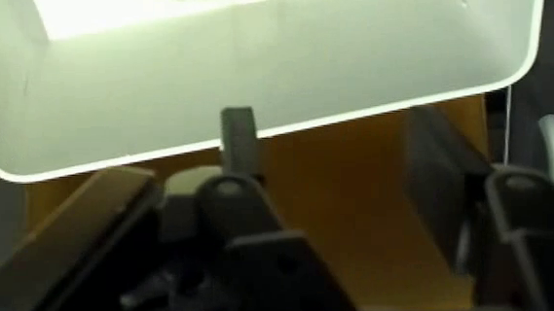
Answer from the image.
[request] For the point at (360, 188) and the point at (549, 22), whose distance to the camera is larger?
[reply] The point at (549, 22).
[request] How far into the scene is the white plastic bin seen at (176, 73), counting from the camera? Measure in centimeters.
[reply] Around 56.1 centimetres.
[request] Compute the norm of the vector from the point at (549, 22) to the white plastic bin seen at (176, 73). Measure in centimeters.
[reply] Around 69.5 centimetres.
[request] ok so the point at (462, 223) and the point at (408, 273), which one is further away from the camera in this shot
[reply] The point at (408, 273).
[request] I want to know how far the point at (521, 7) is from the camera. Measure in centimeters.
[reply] Around 50.4 centimetres.
